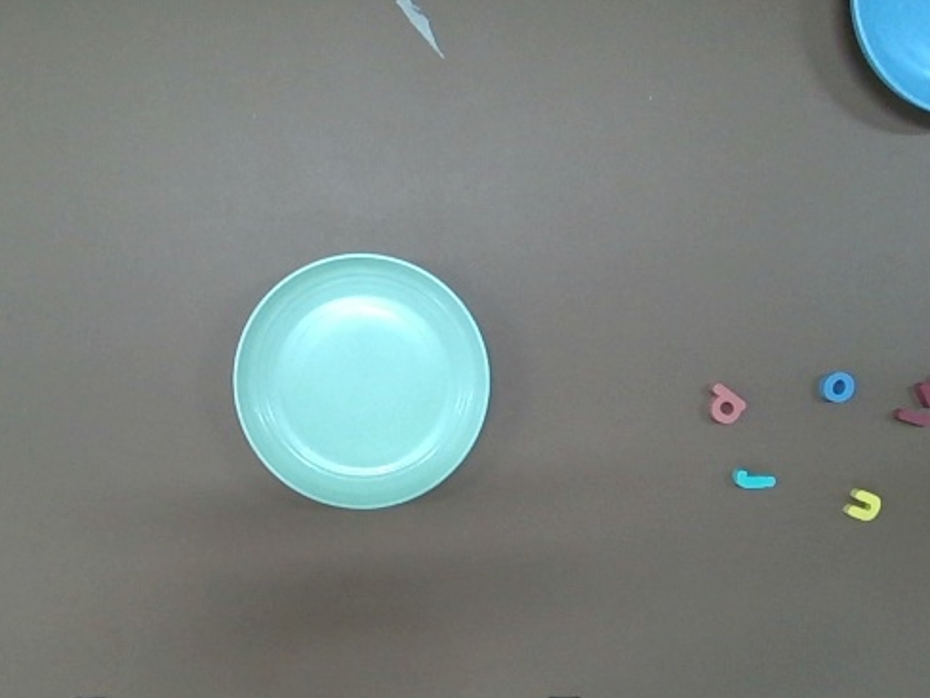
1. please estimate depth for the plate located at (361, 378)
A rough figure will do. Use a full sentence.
The image puts the plate located at (361, 378) at a depth of 0.59 m.
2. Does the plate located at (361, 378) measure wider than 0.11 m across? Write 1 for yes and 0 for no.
1
